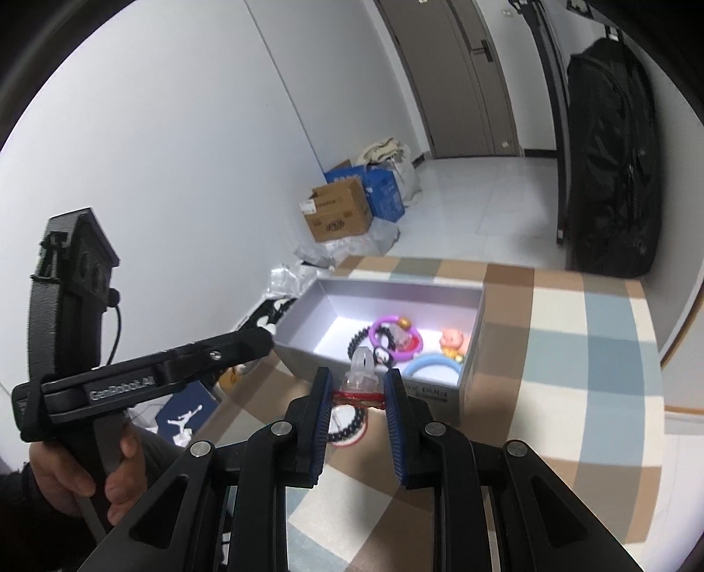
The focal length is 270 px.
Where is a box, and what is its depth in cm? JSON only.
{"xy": [335, 211], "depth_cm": 111.7}
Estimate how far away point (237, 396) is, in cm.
28.6
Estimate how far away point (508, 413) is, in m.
0.178
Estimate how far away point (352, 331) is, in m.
0.307
